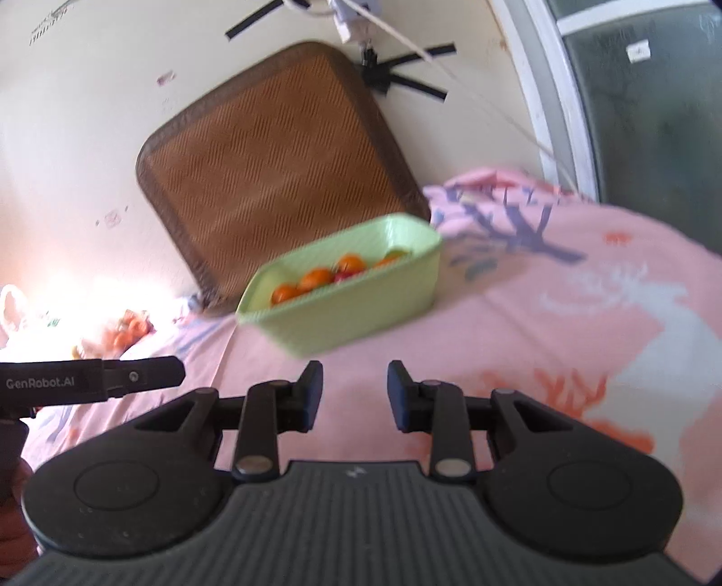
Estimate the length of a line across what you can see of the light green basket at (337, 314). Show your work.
Physical size ≈ 14.9 cm
Opposite edges: (246, 323), (440, 251)
Apparent size = sqrt((440 - 246)^2 + (323 - 251)^2) = 207 px
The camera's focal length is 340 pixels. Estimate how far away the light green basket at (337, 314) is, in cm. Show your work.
Distance from the camera = focal length * physical size / apparent size = 340 * 14.9 / 207 = 24.5 cm
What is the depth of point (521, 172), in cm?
47.5
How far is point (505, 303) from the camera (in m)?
0.23
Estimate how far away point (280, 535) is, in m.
0.04
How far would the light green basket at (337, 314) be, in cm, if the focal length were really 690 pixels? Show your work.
Distance from the camera = focal length * physical size / apparent size = 690 * 14.9 / 207 = 49.7 cm
